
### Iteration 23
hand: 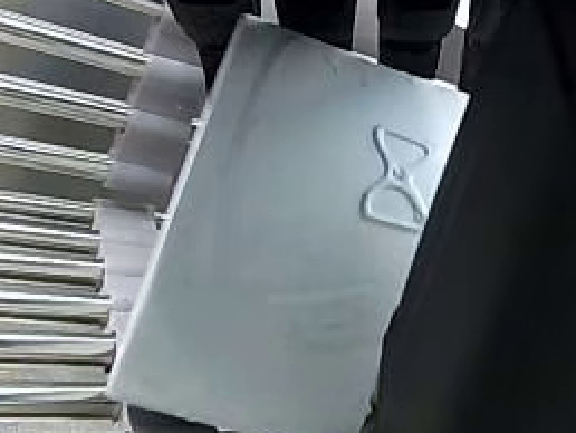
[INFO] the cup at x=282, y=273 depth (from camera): 0.099 m

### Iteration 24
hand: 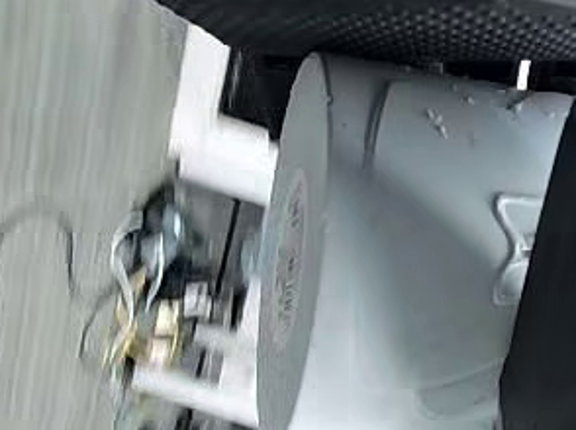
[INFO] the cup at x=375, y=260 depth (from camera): 0.073 m
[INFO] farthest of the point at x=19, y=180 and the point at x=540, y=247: the point at x=19, y=180

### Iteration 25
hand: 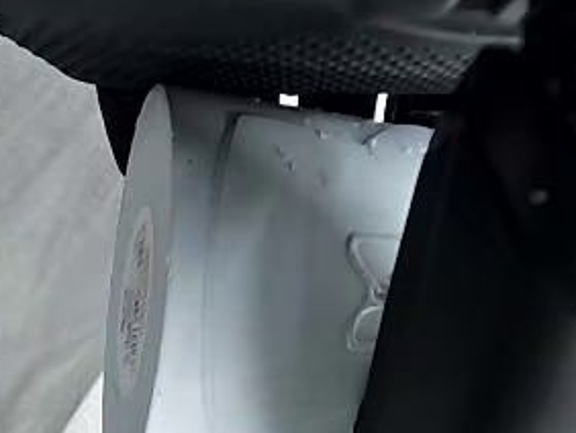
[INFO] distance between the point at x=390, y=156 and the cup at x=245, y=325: 0.031 m
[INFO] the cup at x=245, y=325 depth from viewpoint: 0.071 m
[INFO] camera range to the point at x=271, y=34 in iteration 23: 0.106 m
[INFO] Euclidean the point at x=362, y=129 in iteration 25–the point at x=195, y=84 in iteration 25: 0.024 m
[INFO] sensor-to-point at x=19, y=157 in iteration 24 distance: 1.281 m
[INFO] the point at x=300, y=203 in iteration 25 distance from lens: 0.075 m
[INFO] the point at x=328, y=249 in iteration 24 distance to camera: 0.073 m
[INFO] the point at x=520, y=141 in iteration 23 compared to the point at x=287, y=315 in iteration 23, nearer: the point at x=520, y=141 in iteration 23
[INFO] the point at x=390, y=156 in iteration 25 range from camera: 0.084 m
